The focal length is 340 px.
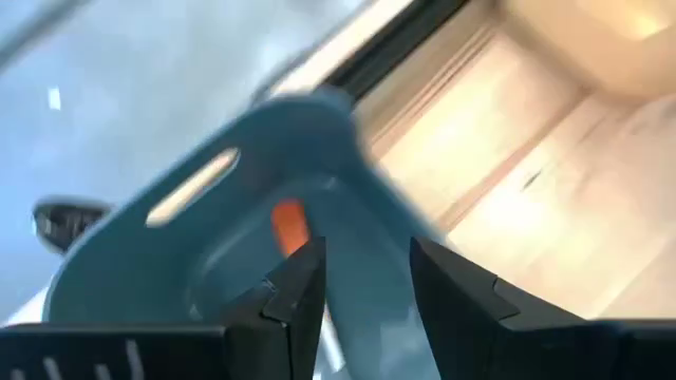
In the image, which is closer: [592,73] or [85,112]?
[592,73]

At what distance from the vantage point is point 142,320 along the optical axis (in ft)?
0.52

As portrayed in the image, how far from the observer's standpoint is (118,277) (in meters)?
0.14

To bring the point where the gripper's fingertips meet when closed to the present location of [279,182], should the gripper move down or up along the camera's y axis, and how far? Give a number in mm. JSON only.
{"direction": "up", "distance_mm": 25}

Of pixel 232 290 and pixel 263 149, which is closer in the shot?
pixel 263 149

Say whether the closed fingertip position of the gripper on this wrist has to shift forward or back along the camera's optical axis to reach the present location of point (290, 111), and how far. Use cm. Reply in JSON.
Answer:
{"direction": "forward", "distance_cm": 2.6}

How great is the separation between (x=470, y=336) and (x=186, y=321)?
163mm

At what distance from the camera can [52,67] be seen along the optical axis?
0.80 meters

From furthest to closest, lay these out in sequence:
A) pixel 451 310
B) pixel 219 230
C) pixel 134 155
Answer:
pixel 134 155 > pixel 219 230 > pixel 451 310

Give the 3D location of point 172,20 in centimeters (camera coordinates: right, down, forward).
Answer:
(-38.7, -40.0, 78.4)

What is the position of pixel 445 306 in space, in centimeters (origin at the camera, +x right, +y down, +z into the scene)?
(2.5, 2.6, 8.0)

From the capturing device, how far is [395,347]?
182mm

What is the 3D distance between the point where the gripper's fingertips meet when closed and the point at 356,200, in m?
0.09

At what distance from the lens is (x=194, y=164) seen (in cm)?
13.5

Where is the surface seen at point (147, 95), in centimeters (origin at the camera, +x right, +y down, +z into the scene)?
(-42.8, -21.8, 75.4)

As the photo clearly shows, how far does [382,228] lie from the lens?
0.19m

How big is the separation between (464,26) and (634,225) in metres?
0.16

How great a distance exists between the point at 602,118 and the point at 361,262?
170 millimetres

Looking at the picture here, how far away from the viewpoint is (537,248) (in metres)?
0.19

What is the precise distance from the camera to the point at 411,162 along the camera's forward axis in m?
0.20

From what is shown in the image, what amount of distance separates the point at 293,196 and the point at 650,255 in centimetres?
20.4

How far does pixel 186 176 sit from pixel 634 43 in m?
0.21

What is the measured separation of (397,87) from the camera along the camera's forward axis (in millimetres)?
214

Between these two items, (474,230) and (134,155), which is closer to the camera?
(474,230)

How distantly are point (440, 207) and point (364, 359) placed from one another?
0.309 feet

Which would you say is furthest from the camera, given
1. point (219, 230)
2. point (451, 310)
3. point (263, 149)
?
point (219, 230)

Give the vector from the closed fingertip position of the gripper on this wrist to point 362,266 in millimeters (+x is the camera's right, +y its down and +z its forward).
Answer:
(2, 22, 82)
